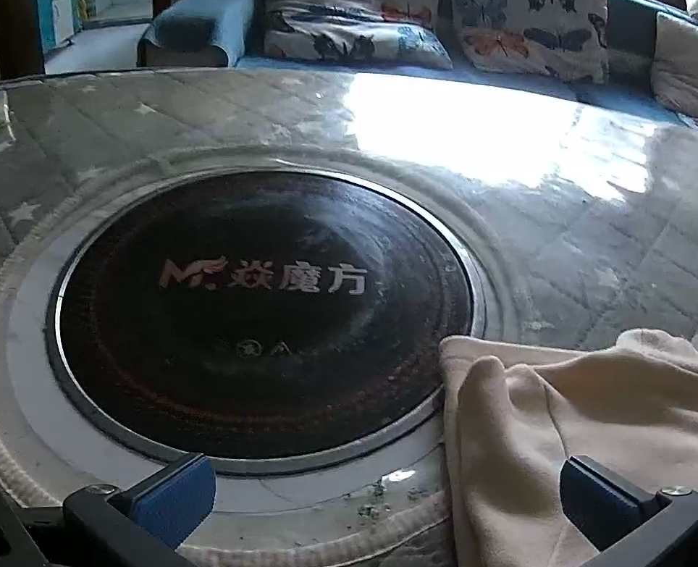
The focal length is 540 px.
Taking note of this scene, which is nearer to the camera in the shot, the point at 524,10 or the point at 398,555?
the point at 398,555

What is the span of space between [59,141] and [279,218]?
0.233 meters

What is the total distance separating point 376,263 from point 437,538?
16.6 cm

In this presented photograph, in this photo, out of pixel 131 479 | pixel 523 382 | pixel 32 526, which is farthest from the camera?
pixel 523 382

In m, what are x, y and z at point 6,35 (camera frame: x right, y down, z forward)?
(-1.587, -1.171, 1.914)

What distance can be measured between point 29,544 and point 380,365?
196 mm

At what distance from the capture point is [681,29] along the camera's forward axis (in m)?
1.733

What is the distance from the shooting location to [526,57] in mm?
1734

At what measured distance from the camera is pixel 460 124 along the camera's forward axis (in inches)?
18.49

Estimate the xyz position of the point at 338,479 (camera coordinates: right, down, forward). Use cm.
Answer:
(-0.5, 7.7, 20.2)

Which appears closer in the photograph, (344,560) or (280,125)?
(344,560)

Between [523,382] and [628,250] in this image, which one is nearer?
[523,382]

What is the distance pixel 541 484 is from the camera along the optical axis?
173mm

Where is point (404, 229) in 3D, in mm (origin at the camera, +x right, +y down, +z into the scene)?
(35, -34, 337)

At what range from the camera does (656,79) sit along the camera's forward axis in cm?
183.3

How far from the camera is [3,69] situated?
6.556ft

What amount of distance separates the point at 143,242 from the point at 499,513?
0.251 metres

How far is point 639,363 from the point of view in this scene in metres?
0.222

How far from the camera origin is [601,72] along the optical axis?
1.791m

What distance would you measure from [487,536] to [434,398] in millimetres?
84

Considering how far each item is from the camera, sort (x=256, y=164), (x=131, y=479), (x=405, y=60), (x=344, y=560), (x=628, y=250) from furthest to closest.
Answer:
(x=405, y=60)
(x=256, y=164)
(x=628, y=250)
(x=131, y=479)
(x=344, y=560)

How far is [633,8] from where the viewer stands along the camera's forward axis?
176.2 centimetres

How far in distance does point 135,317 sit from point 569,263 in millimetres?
259
